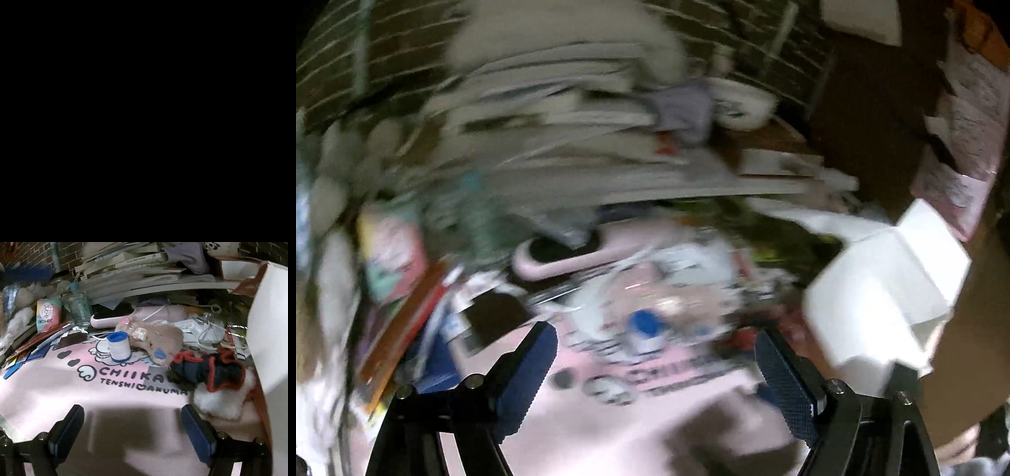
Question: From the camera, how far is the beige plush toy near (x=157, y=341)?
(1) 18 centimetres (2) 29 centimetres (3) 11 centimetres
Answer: 1

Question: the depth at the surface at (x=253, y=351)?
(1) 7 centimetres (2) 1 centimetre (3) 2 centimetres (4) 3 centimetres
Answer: 1

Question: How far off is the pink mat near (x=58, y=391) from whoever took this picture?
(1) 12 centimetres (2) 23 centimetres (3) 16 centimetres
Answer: 3

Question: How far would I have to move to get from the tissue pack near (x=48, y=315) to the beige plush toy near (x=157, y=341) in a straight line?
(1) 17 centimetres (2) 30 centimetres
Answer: 2

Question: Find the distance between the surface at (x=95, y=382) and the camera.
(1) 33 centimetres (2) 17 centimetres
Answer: 2

